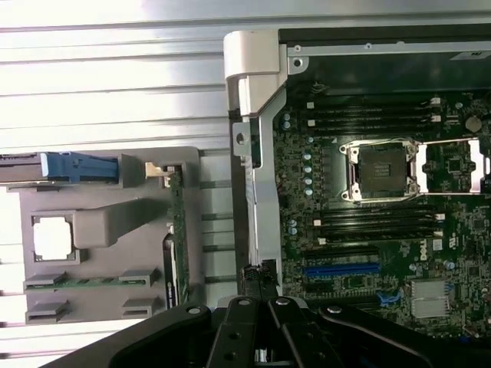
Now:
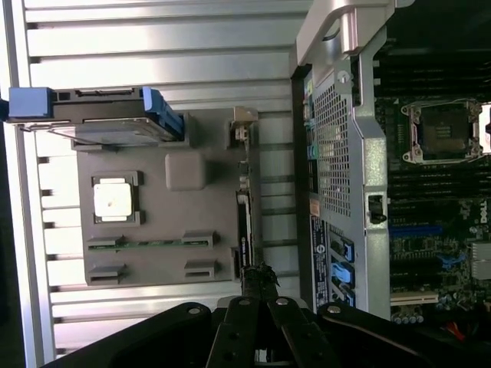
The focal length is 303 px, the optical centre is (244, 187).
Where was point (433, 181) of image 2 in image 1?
[372, 219]
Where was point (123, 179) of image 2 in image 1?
[62, 218]
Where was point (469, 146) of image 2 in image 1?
[407, 184]
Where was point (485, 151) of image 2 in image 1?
[422, 190]
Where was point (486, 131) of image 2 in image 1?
[423, 171]
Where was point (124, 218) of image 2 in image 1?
[64, 257]
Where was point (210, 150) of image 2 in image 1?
[149, 189]
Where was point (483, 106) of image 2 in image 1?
[420, 146]
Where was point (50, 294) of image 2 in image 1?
out of view
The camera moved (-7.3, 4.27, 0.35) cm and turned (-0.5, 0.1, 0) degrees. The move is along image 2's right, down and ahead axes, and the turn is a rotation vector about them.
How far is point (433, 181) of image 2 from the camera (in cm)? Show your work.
Match in image 1: (372, 219)
Lens distortion: small
With the camera's turn undone = (372, 219) rotated by (0.5, -0.1, 0) degrees = (371, 216)
Shift in x = 371 − 433 = -62 px
Pixels from centre = 371 − 244 = 127 px
Depth = (focal length × move right − pixels from centre × move ahead) / shift = (303 × (-7.3) − 127 × 0.35) / (-62) = (-2211.9 − 44.45) / (-62) = -2256.35 / (-62) = 36.4 cm
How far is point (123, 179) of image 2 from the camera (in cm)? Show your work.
Match in image 1: (62, 218)
Lens distortion: small
With the camera's turn undone = (62, 218) rotated by (0.5, -0.1, 0) degrees = (61, 215)
Shift in x = 61 − 123 = -62 px
Pixels from centre = 61 − 244 = -183 px
Depth = (focal length × move right − pixels from centre × move ahead) / shift = (303 × (-7.3) − (-183) × 0.35) / (-62) = (-2211.9 − (-64.05)) / (-62) = -2147.85 / (-62) = 34.6 cm
